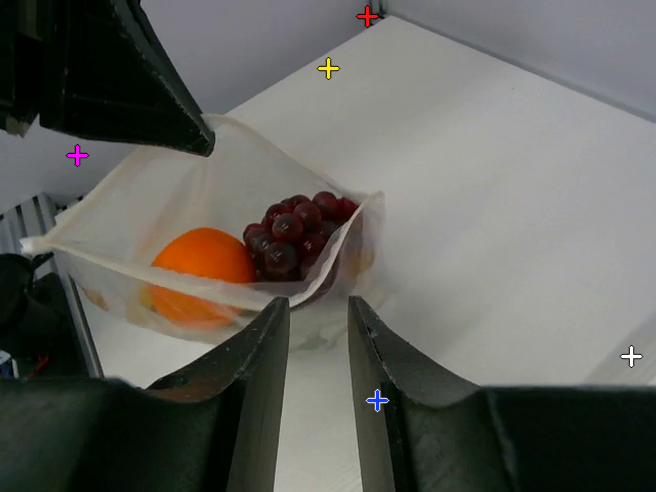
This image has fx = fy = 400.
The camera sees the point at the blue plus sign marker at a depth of 6.9cm.
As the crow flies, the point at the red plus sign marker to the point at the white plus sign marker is 77.3cm.
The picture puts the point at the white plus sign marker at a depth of 34.7cm.
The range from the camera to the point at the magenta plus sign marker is 68.0cm.
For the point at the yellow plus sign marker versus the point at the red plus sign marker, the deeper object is the point at the red plus sign marker.
